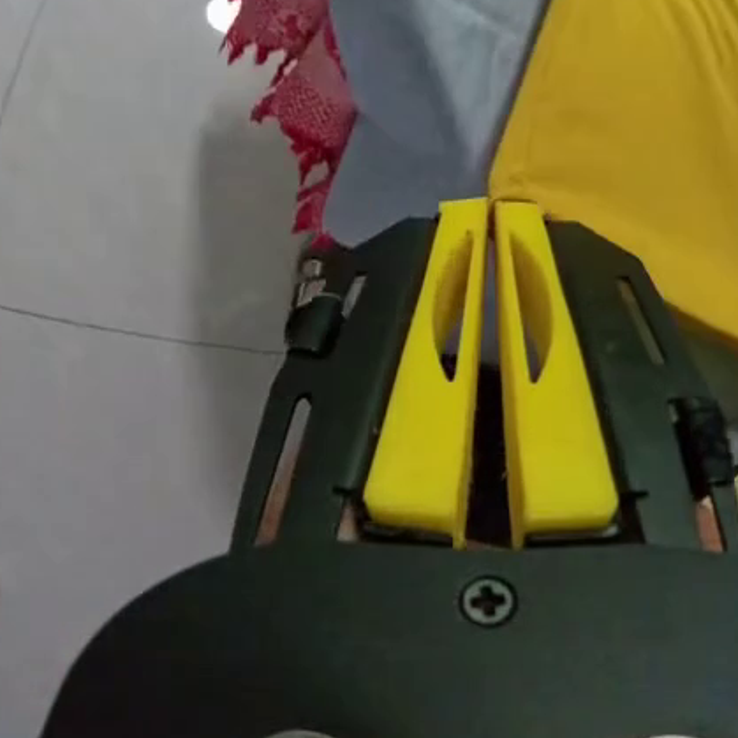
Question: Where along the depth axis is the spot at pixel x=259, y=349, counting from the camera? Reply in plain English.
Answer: The spot at pixel x=259, y=349 is at a depth of 1.012 metres.

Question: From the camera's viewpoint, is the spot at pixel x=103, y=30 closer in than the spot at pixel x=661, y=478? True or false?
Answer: false

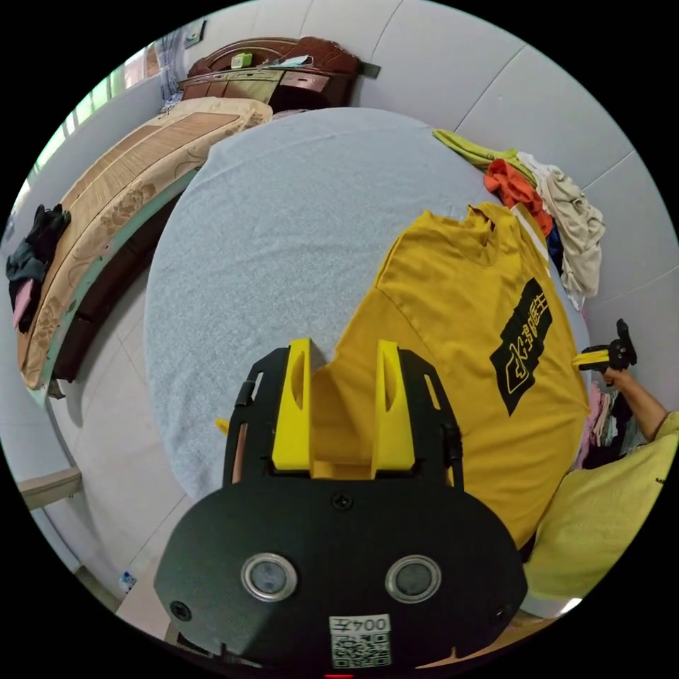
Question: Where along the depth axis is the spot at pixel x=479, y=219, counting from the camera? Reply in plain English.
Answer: The spot at pixel x=479, y=219 is at a depth of 0.258 metres.

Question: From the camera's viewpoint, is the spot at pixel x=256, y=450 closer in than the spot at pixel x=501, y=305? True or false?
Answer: true

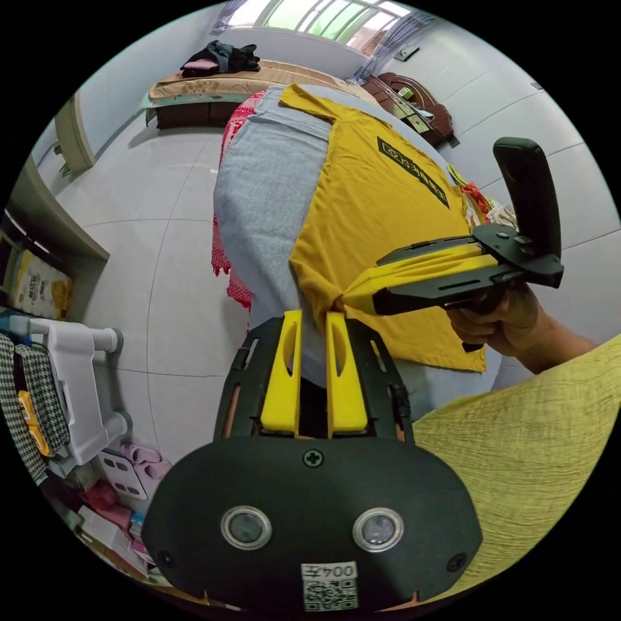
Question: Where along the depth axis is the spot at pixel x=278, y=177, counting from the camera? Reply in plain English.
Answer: The spot at pixel x=278, y=177 is at a depth of 0.204 metres.

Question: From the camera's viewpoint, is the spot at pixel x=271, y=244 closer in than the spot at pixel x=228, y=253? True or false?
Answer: true

